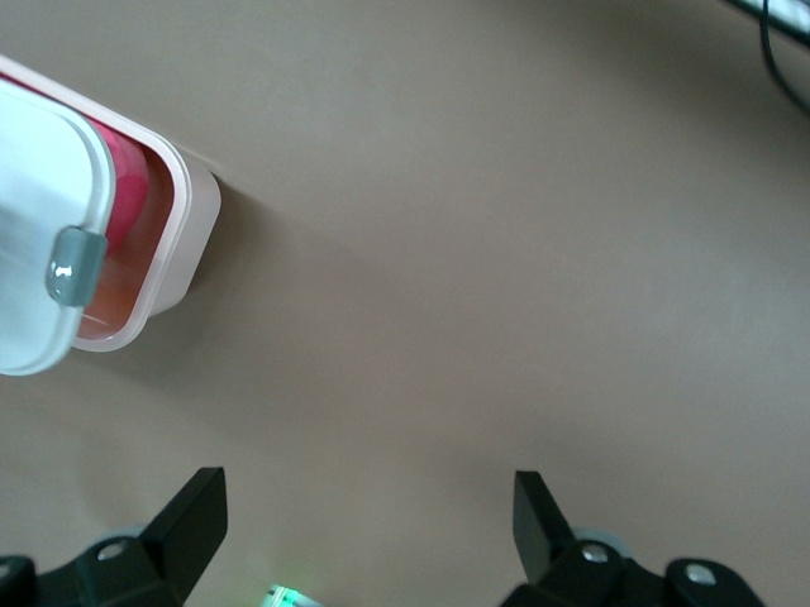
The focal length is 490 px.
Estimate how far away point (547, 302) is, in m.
0.61
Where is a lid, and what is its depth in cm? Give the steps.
Location: (57, 177)
Edges: (56, 104), (56, 362)
Size in pixels = 362 - 104 = 258 px
Real size ≈ 22.1 cm
Distance from the camera = focal length · real size / size in pixels = 490 · 22.1 / 258 = 42.0 cm
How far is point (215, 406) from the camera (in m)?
0.66
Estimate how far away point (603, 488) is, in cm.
64.3
